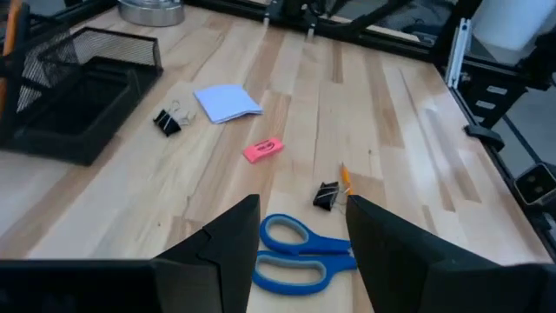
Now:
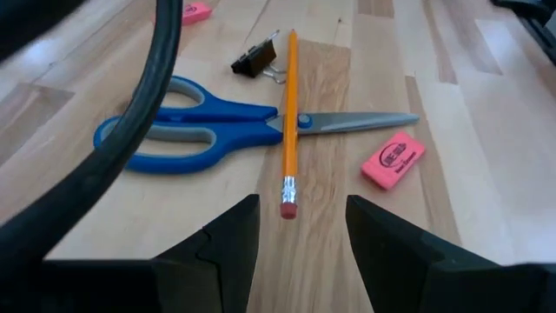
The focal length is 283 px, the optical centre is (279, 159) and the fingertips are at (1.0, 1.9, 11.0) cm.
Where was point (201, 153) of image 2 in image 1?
[321, 282]
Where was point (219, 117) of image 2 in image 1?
[321, 251]
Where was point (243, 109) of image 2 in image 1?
[334, 243]
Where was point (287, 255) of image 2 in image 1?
out of view
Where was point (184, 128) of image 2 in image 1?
[304, 261]
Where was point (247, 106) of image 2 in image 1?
[335, 240]
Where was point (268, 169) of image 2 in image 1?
[357, 290]
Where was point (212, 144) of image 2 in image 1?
[324, 275]
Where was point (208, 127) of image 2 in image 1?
[319, 260]
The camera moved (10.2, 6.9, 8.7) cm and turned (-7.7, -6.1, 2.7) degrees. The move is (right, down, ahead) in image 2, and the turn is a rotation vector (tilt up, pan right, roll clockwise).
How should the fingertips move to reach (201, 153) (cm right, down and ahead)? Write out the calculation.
Same point in image 1: (321, 282)
Lens distortion: small
Without the rotation = (321, 282) rotated by (7.7, 6.1, -2.7) degrees = (354, 238)
Disparity in x = 354 − 201 = 153 px
Pixels from centre = 354 − 279 = 75 px
Depth = (focal length × move right − pixels from centre × move ahead) / disparity = (283 × 10.2 − 75 × 8.7) / 153 = (2886.6 − 652.5) / 153 = 2234.1 / 153 = 14.6 cm
Right of the camera = (x − centre x) × depth / focal length = (201 − 279) × 14.6 / 283 = -4.0 cm
Down from the camera = (y − centre y) × depth / focal length = (153 − 159) × 14.6 / 283 = -0.3 cm
From the fingertips = (right, down, depth) − fingertips = (-4.0, -0.3, 14.6) − (1.0, 1.9, 11.0) = (-5.0, -2.2, 3.6) cm
If I closed now, would that point be between the fingertips? no
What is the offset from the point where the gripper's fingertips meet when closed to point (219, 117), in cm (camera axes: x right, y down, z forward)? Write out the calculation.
Same point in image 1: (321, 251)
Lens distortion: small
Without the rotation = (321, 251) rotated by (7.7, 6.1, -2.7) degrees = (354, 209)
Disparity in x = 354 − 219 = 135 px
Pixels from centre = 354 − 279 = 75 px
Depth = (focal length × move right − pixels from centre × move ahead) / disparity = (283 × 10.2 − 75 × 8.7) / 135 = (2886.6 − 652.5) / 135 = 2234.1 / 135 = 16.5 cm
Right of the camera = (x − centre x) × depth / focal length = (219 − 279) × 16.5 / 283 = -3.5 cm
Down from the camera = (y − centre y) × depth / focal length = (117 − 159) × 16.5 / 283 = -2.4 cm
From the fingertips = (right, down, depth) − fingertips = (-3.5, -2.4, 16.5) − (1.0, 1.9, 11.0) = (-4.5, -4.3, 5.5) cm
If I closed now, would that point be between the fingertips? no
